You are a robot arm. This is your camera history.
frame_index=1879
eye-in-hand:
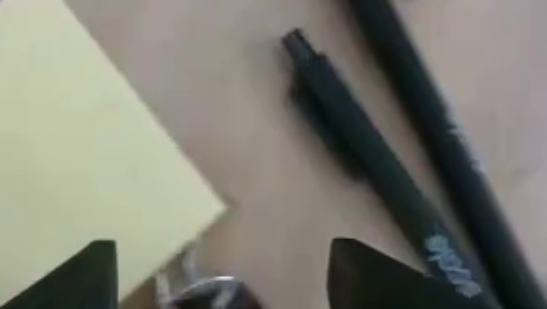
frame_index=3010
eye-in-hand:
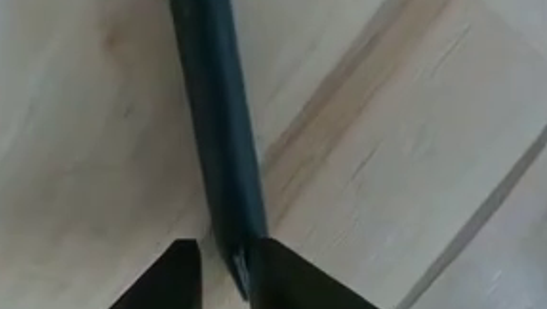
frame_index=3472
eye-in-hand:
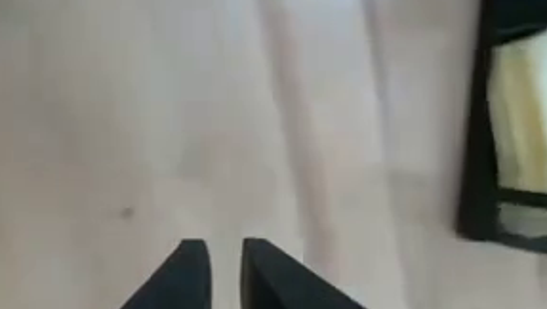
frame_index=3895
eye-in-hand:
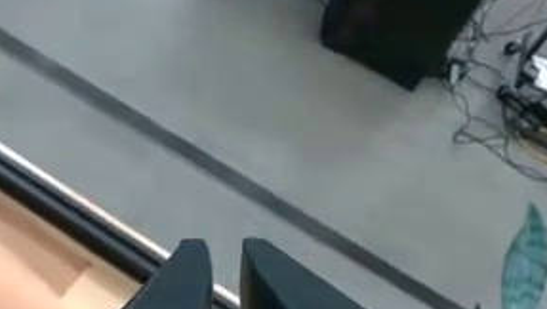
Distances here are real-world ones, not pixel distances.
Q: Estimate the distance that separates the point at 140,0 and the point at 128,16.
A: approximately 13.9cm
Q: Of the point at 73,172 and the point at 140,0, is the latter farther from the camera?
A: yes
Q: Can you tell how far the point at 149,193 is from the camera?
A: approximately 176.6cm
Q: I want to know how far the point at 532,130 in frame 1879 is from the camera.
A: approximately 18.8cm
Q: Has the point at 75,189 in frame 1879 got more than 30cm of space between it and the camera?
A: no
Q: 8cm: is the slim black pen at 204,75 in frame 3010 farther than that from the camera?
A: yes
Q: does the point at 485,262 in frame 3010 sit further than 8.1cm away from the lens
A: yes
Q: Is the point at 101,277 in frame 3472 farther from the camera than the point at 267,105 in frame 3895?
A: no
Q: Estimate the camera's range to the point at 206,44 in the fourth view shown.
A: approximately 244.5cm
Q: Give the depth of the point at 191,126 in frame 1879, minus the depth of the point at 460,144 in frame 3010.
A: 2.9cm
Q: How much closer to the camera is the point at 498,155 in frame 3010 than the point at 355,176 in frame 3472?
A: 7.8cm
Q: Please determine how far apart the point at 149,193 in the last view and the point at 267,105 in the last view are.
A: approximately 70.7cm
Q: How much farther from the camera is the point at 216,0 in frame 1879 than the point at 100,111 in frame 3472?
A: 2.2cm
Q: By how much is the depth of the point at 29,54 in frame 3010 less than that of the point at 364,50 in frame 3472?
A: 10.7cm
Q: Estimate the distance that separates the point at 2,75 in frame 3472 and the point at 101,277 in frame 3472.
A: approximately 5.4cm
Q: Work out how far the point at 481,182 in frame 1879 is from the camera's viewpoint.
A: approximately 17.2cm
